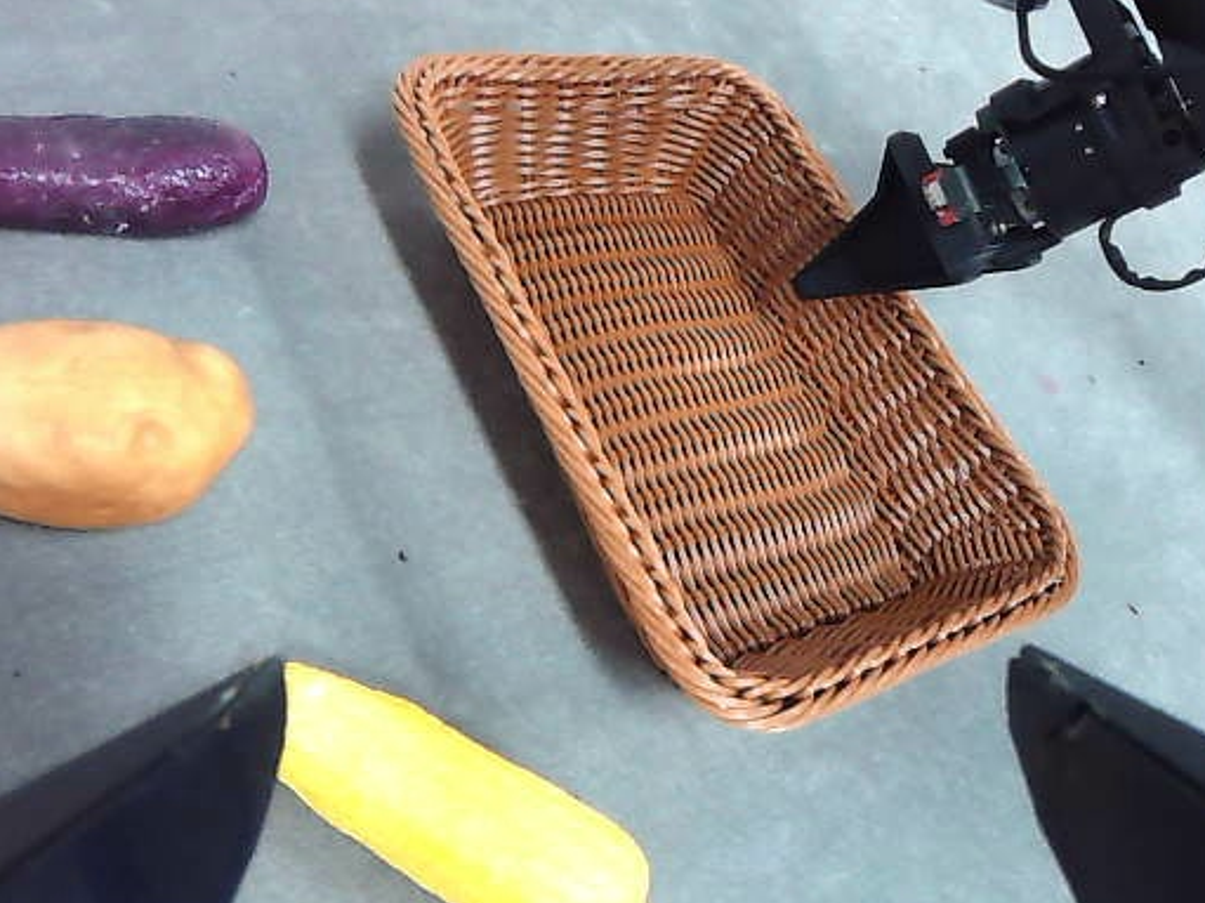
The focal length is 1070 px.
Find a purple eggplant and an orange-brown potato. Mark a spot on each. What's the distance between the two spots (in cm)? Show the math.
Purple eggplant: at (71, 168), depth ≈ 37.1 cm
Orange-brown potato: at (71, 425), depth ≈ 29.5 cm
Gap across the image ≈ 10.1 cm
Depth gap = 37.1 − 29.5 = 7.6 cm
Total distance = √(gap across the image² + depth gap²) = √(10.1² + 7.6²) = 12.6 cm
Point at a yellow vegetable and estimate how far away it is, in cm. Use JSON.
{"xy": [472, 826], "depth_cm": 29.5}
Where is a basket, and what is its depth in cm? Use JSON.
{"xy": [918, 647], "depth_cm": 36.4}
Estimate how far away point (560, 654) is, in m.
0.380
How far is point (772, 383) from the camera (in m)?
0.488
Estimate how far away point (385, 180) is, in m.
0.473
